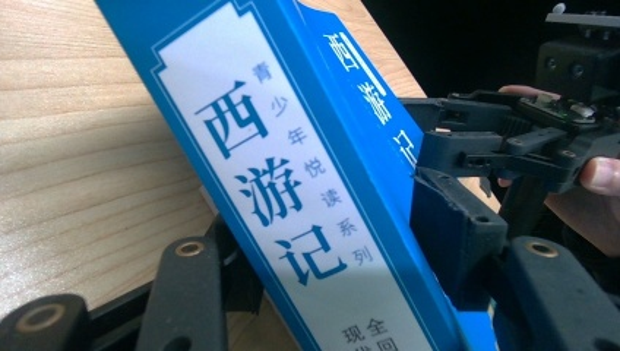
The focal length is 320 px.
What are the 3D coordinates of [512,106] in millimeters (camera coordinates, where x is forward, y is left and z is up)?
(223, -143, 49)

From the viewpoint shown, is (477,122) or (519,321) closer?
(519,321)

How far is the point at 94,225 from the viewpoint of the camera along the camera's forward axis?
0.098 metres

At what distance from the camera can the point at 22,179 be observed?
9.2 centimetres

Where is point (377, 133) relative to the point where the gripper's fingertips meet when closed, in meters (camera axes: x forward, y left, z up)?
(0.048, -0.025, 0.029)

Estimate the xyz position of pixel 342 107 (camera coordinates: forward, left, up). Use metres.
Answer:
(0.064, -0.007, 0.014)

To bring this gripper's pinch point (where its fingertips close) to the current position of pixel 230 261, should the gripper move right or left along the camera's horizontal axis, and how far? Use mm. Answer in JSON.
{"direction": "left", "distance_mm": 29}

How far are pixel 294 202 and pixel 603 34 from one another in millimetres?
221

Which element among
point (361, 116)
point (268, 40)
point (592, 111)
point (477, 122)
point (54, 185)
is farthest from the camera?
point (477, 122)

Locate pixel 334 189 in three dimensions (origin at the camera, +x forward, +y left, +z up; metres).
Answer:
(0.066, -0.005, -0.003)

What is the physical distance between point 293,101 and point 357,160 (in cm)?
1.7

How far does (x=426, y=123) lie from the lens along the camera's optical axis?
0.731 feet

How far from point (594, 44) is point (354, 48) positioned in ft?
0.450

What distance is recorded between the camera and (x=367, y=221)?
0.217ft

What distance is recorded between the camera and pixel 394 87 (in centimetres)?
37.3

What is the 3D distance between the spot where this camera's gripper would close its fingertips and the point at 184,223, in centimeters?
5.8

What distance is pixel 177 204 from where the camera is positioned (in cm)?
12.1

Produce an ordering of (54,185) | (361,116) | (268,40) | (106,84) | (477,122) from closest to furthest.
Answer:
(268,40)
(54,185)
(106,84)
(361,116)
(477,122)

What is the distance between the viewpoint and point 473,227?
0.222ft

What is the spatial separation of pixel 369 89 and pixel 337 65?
0.083 ft

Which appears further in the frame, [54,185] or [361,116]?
[361,116]

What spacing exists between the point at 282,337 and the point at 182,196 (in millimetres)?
68

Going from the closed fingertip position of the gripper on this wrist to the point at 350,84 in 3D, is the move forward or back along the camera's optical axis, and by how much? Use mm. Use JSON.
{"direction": "forward", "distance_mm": 54}

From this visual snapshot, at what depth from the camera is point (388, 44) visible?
1.465ft

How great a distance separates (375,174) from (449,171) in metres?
0.119

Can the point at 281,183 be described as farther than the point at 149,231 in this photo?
No

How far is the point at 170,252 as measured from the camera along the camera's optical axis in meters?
0.067
